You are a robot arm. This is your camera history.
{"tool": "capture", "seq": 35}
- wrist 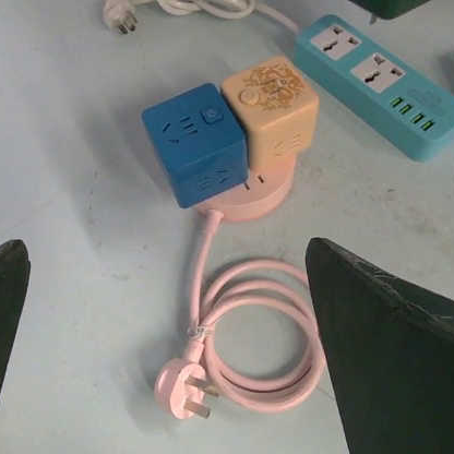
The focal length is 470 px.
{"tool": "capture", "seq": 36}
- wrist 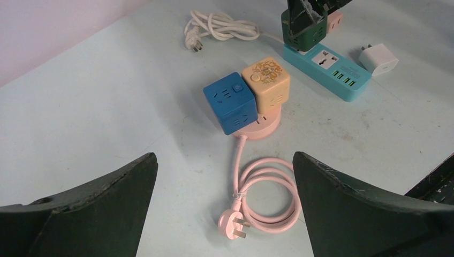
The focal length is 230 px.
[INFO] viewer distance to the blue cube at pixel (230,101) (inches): 13
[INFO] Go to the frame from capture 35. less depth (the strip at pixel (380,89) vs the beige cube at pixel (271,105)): beige cube
